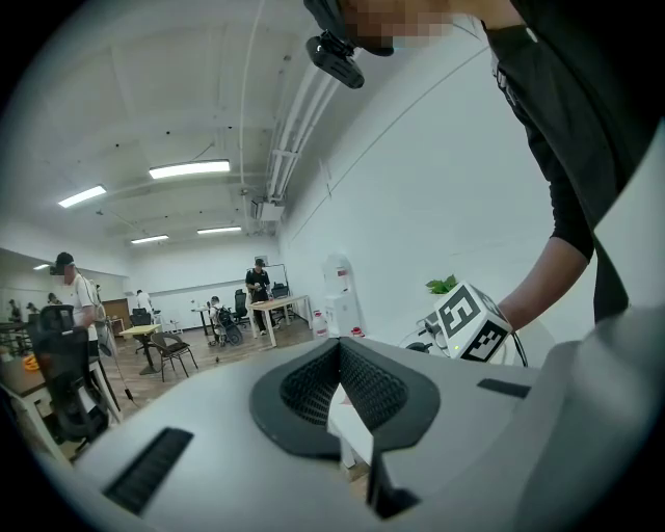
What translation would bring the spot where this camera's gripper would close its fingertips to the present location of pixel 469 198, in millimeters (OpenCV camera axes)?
(760, -430, 596)

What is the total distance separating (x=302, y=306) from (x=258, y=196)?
9.604 ft

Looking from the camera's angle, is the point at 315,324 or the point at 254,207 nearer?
the point at 315,324

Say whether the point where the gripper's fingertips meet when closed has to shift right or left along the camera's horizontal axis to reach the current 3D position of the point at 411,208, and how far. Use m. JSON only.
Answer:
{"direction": "right", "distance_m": 0.555}

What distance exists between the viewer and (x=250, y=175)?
9.473 feet

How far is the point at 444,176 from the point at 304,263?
9.453 feet

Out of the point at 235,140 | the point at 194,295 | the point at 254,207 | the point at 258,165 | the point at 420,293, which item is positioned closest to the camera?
the point at 420,293

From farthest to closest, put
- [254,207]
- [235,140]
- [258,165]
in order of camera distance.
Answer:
[254,207] → [258,165] → [235,140]

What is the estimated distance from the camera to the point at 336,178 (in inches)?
73.49

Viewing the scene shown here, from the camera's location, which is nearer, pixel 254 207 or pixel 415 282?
pixel 415 282

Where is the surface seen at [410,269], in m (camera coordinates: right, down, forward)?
(0.579, 0.041, 1.141)

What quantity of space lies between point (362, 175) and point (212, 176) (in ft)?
10.569

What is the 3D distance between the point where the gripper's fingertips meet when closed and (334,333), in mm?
1792

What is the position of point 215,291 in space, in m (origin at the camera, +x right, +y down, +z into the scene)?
(-4.089, 0.931, 4.576)

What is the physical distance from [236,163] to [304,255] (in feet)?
7.888

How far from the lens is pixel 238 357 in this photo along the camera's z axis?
216.3 centimetres

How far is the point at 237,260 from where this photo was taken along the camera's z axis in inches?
199.69

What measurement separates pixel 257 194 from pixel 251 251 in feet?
8.155

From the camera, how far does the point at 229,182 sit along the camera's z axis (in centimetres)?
282.7

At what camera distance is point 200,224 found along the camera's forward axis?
3944 millimetres

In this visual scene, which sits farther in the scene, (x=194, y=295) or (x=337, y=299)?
(x=194, y=295)

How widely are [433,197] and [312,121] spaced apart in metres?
1.584

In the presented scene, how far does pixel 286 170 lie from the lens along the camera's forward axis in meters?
2.226

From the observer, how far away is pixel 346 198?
1.734 m

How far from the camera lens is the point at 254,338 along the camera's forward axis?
10.180ft

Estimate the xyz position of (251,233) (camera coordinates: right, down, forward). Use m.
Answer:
(-3.085, -1.148, 5.362)

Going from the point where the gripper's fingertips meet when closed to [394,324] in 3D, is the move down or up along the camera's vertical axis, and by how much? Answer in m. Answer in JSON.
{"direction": "down", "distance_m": 0.282}
